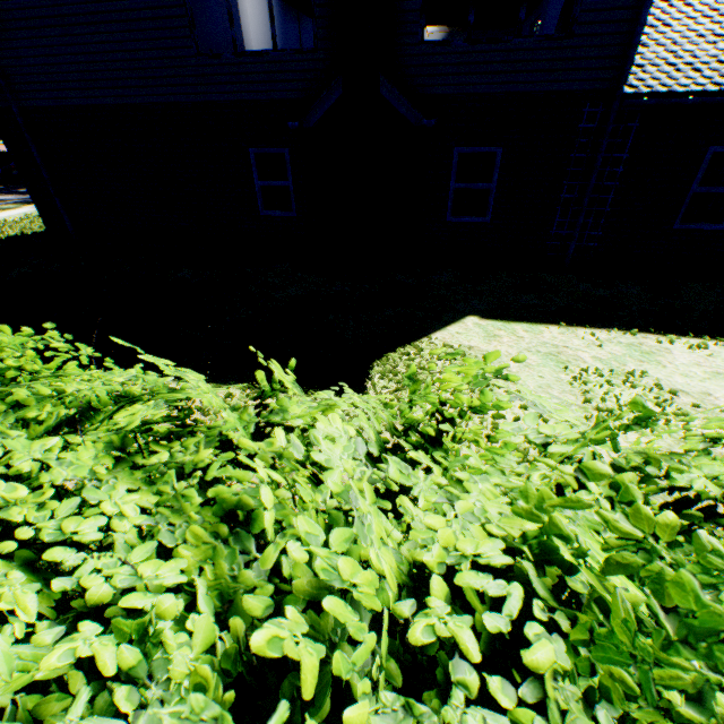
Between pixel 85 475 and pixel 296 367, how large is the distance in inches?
165

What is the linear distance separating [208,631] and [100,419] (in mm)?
1576

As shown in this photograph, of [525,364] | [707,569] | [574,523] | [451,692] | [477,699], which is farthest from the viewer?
[525,364]

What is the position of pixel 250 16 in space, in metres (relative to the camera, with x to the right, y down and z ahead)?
(-3.63, -11.25, 11.79)

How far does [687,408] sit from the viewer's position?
4918 millimetres

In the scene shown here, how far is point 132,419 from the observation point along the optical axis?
175cm

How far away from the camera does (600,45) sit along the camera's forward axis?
6781mm

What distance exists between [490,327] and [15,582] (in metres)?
6.73

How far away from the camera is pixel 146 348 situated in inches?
256

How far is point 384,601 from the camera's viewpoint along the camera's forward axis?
1153mm

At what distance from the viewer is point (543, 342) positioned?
6.33 m

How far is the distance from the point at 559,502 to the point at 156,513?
145 inches

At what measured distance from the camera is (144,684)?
1.18 m

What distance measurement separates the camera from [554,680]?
89 cm

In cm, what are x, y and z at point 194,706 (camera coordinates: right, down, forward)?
(-31, 64, 67)

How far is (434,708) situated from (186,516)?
1.12 m

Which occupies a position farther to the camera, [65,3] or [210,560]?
[65,3]

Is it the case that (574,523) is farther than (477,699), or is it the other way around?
(574,523)

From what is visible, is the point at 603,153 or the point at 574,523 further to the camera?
the point at 603,153

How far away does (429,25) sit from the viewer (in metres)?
18.4

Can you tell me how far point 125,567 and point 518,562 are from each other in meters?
1.31

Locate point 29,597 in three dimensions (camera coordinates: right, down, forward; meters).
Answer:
(-1.10, 0.78, 1.20)

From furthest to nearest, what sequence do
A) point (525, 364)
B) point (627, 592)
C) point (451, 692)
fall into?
point (525, 364), point (627, 592), point (451, 692)
